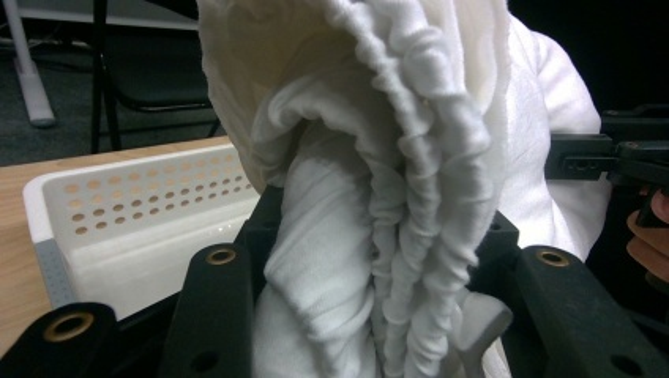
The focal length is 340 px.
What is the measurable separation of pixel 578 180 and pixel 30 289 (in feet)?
1.281

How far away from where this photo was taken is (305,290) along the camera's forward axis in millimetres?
65

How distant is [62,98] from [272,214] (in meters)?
1.788

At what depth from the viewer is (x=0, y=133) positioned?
1.183m

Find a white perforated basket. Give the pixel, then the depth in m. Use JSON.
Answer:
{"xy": [134, 213], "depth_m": 0.319}

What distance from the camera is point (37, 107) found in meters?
1.281

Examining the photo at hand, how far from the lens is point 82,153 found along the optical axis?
121.4 centimetres

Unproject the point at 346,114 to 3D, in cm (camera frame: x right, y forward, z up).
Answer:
(0.2, 6.5, 1.4)

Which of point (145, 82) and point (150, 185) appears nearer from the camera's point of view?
point (150, 185)

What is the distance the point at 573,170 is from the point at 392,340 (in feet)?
0.536

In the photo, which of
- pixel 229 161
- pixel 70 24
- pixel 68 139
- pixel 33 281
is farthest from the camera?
pixel 70 24

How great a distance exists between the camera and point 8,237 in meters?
0.294

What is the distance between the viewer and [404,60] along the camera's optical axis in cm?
5.3

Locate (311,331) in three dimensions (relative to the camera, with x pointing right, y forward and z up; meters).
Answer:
(-0.004, 0.064, -0.027)

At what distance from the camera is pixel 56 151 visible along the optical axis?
118.4cm

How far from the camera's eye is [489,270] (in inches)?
2.92

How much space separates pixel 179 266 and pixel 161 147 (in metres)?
0.197

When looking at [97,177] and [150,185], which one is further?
[150,185]
